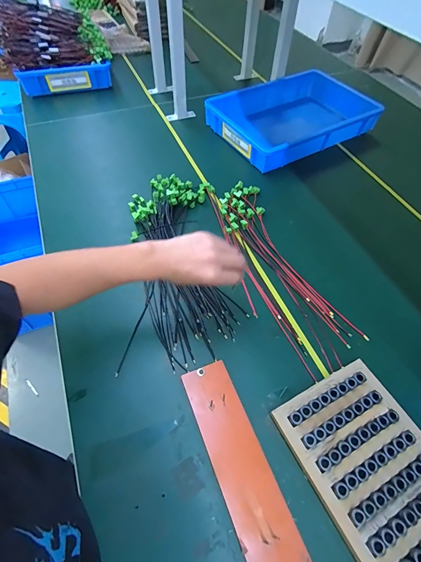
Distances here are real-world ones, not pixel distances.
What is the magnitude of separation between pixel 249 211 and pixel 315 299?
0.249 m

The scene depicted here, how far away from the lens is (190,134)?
89.1 cm

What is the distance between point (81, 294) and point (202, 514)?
329 millimetres

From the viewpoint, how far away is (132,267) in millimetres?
429

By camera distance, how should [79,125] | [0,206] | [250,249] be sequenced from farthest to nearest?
[0,206] → [79,125] → [250,249]

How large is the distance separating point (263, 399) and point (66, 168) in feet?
2.323

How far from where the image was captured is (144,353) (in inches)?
19.73

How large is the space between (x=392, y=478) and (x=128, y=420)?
1.185 ft

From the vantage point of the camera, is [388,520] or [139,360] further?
[139,360]

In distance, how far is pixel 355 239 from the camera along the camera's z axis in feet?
2.233

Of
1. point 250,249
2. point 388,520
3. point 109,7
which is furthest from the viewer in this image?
point 109,7

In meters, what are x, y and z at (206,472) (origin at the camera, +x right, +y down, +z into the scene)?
(-0.005, 0.259, 0.411)

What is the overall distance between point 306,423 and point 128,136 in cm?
80.5

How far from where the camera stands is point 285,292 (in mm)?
578

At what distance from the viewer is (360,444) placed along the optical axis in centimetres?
41.2

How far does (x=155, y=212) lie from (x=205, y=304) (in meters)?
0.246

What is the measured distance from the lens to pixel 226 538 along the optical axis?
36.9 cm

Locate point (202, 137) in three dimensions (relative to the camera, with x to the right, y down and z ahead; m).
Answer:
(-0.024, -0.421, 0.892)

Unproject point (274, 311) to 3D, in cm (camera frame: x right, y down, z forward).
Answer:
(11.5, 5.6, 55.3)

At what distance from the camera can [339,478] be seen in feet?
1.274

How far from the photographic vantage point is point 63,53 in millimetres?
913

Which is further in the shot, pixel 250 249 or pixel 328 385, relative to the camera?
pixel 250 249

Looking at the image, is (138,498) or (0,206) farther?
(0,206)
